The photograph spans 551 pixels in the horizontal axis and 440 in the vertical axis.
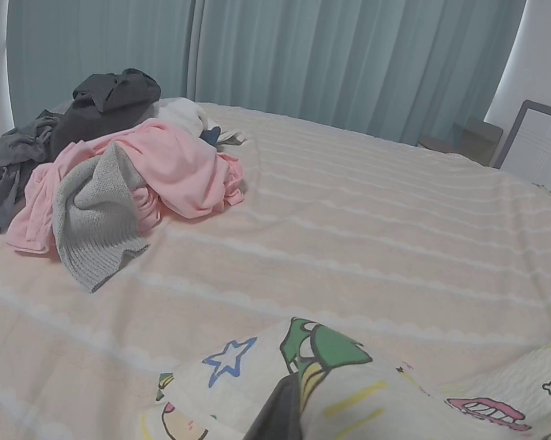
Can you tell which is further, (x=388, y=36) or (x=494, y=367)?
(x=388, y=36)

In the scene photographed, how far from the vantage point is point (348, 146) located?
0.81 metres

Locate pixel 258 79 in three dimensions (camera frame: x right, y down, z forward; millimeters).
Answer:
(-104, -757, 1288)

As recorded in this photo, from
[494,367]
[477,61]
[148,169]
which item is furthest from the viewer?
[477,61]

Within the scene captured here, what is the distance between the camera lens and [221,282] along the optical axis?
0.24 m

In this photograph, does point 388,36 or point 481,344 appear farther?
point 388,36

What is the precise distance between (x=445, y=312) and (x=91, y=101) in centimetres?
55.2

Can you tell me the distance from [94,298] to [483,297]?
0.44 m

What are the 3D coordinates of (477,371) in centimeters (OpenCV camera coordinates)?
(18.9, 14.0, 16.5)

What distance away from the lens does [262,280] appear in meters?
0.25

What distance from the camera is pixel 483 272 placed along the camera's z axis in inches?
12.12

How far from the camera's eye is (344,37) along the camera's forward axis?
3.678 ft

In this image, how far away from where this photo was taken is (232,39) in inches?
46.60

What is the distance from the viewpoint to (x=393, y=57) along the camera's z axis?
1.14m

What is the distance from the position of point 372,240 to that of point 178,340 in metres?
0.28

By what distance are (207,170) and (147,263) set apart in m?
0.14

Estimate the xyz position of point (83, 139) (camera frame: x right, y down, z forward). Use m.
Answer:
(-0.276, -0.120, 0.314)

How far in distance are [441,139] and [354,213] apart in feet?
4.79

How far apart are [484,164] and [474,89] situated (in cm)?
48.9

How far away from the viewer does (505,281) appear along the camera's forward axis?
0.28 metres

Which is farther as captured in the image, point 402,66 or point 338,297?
point 402,66

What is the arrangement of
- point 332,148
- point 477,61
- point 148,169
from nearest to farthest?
point 148,169 → point 332,148 → point 477,61

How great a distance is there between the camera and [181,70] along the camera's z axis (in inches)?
50.02
